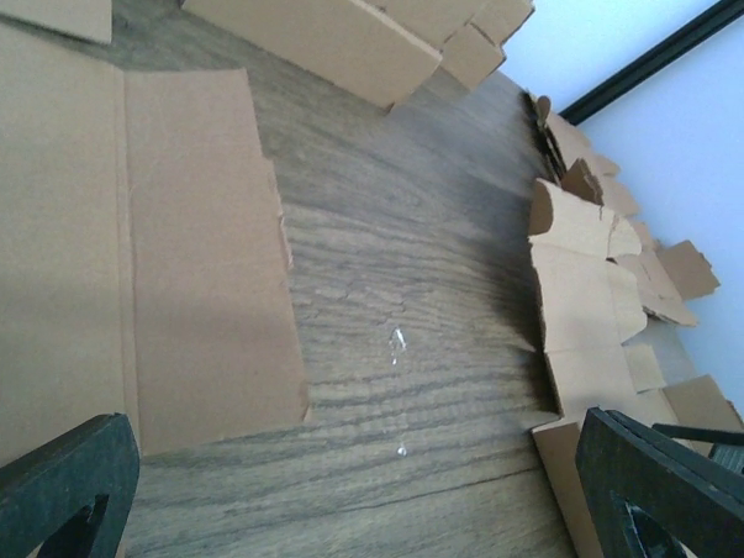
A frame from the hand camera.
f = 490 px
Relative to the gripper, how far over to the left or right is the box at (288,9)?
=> 42 millimeters left
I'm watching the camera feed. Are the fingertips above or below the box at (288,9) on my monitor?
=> below
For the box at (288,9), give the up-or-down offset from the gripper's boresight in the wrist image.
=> 91 millimeters up
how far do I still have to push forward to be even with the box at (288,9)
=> 267 millimeters
